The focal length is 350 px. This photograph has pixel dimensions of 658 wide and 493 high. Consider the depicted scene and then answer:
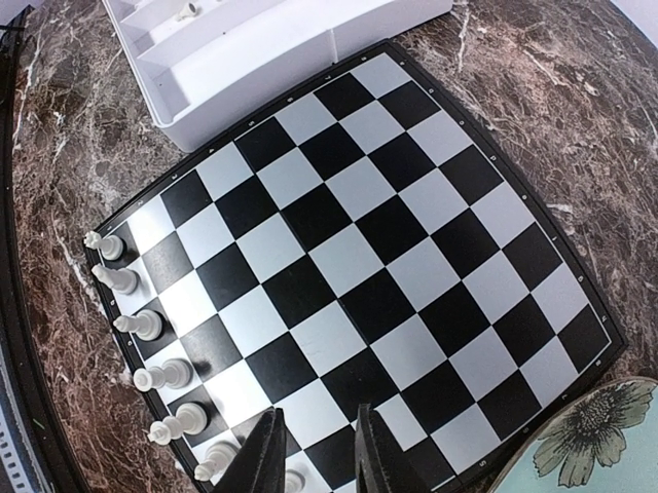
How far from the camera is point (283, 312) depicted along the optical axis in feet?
0.64

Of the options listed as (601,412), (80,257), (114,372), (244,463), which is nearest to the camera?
(244,463)

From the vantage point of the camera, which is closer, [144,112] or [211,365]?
[211,365]

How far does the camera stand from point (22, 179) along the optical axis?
27.9 centimetres

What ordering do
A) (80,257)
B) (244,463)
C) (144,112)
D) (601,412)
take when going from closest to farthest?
(244,463) → (601,412) → (80,257) → (144,112)

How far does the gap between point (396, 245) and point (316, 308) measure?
0.06 m

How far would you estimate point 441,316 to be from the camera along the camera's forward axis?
185mm

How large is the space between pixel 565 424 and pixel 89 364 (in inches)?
13.08

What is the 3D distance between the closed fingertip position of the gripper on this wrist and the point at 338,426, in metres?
0.10

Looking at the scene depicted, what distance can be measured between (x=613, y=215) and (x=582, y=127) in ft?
0.24

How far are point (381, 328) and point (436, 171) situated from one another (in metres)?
0.10

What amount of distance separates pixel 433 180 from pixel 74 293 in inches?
11.06

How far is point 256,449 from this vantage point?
2.82 inches

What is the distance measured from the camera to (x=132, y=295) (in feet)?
0.69

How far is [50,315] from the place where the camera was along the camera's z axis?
23.6 cm

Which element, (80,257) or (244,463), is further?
(80,257)

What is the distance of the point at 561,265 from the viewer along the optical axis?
0.593ft

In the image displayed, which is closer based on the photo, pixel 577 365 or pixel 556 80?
pixel 577 365

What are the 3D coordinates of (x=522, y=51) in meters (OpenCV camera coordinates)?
(0.175, -0.169, 0.237)

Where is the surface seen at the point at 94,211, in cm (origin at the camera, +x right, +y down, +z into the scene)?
(-18.8, -3.0, 25.2)

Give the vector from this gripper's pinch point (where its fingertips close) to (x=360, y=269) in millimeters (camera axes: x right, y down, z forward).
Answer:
(22, -39, 103)

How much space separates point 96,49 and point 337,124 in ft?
1.06

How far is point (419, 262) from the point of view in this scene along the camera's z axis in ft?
0.63

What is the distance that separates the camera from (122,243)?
22.1 cm

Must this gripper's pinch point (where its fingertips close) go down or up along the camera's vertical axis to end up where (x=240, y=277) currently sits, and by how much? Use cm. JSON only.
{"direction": "up", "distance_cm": 3.4}

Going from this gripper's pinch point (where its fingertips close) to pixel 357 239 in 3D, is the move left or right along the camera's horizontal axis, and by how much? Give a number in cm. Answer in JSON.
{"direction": "right", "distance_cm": 2.1}

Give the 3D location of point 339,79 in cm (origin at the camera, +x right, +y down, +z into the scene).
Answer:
(1.4, -11.8, 22.9)
